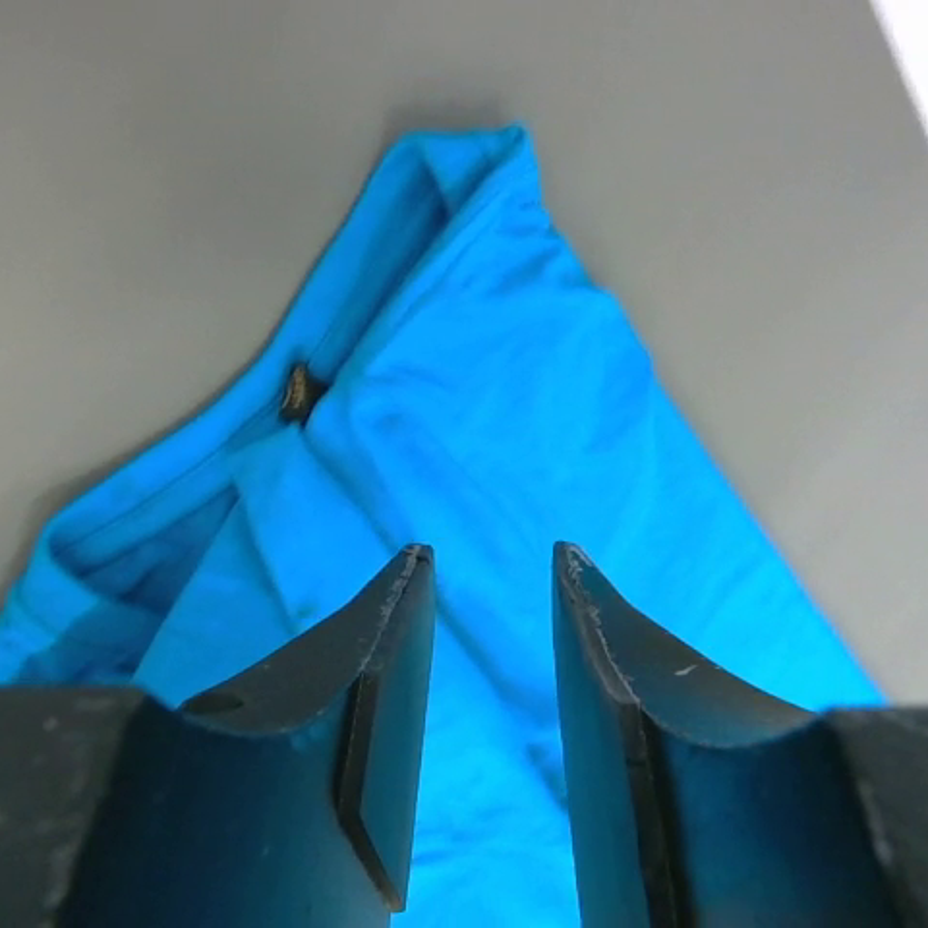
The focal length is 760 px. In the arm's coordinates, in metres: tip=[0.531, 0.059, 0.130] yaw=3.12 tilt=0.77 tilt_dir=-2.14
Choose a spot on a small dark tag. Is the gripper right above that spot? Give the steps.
Small dark tag: pixel (298, 393)
Going straight down, the gripper lands at: (356, 465)
Offset right in the picture ≈ -0.015 m
Offset up in the picture ≈ 0.023 m
Picture right, in the arm's axes = (cos(yaw), sin(yaw)) = (cos(3.12), sin(3.12)) = (-1.000, 0.022)
Picture up, in the arm's axes = (-sin(yaw), cos(yaw)) = (-0.022, -1.000)
Move = offset right × picture right + offset up × picture up = -0.015 × (-1.000, 0.022) + 0.023 × (-0.022, -1.000) = (0.014, -0.023) m
New position = tip + move = (0.531, 0.059) + (0.014, -0.023) = (0.545, 0.036) m
Length of the move = √(0.014² + (-0.023)²) = 0.027 m
Lined up (within 0.02 m)? 0.027 ≥ 0.02, so no
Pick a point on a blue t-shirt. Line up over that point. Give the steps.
Blue t-shirt: pixel (495, 445)
Going straight down, the gripper lands at: (356, 465)
Offset right in the picture ≈ 0.047 m
Offset up in the picture ≈ 0.002 m
Picture right, in the arm's axes = (cos(yaw), sin(yaw)) = (cos(3.12), sin(3.12)) = (-1.000, 0.022)
Picture up, in the arm's axes = (-sin(yaw), cos(yaw)) = (-0.022, -1.000)
Move = offset right × picture right + offset up × picture up = 0.047 × (-1.000, 0.022) + 0.002 × (-0.022, -1.000) = (-0.047, -0.001) m
New position = tip + move = (0.531, 0.059) + (-0.047, -0.001) = (0.484, 0.058) m
Length of the move = √((-0.047)² + (-0.001)²) = 0.047 m
Lined up to begin with (within 0.02 m)? 0.047 ≥ 0.02, so no
